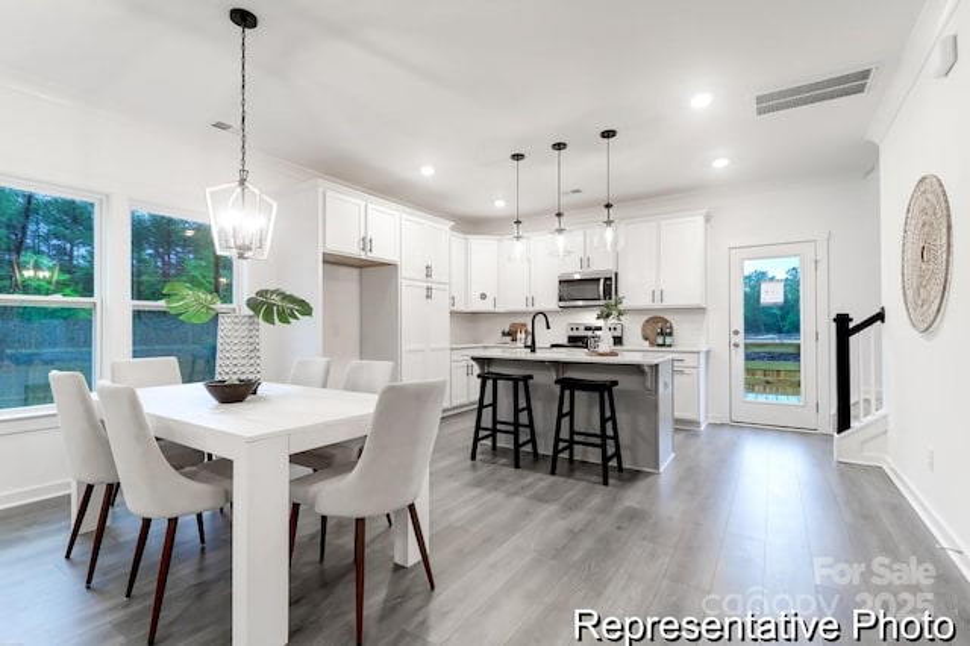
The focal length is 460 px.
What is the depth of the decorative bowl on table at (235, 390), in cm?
222.3
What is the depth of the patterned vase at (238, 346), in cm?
241.2
